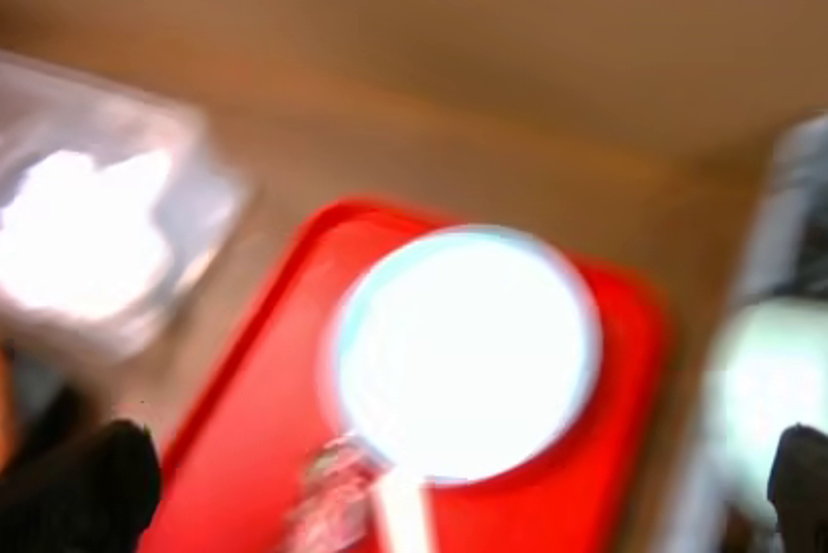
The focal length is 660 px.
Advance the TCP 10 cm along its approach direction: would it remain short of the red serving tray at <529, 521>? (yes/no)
Yes.
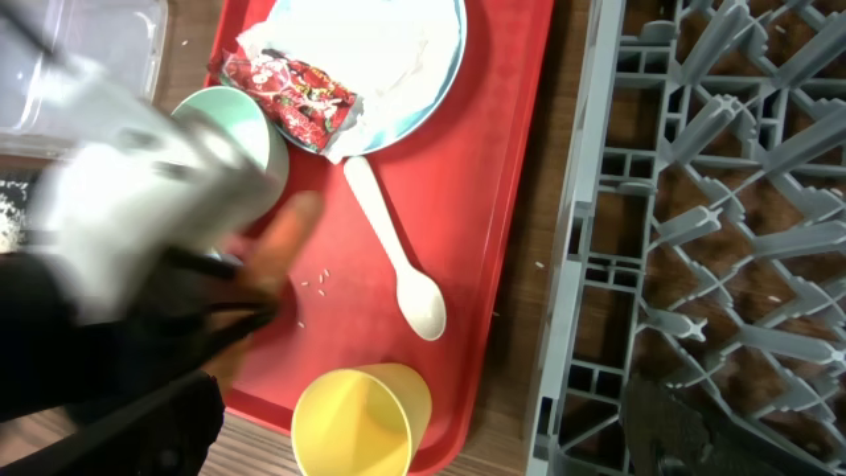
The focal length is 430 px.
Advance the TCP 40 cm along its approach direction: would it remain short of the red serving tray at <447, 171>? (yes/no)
No.
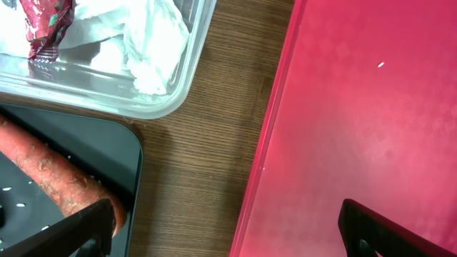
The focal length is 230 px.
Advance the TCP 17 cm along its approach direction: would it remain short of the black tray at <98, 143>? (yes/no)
No.
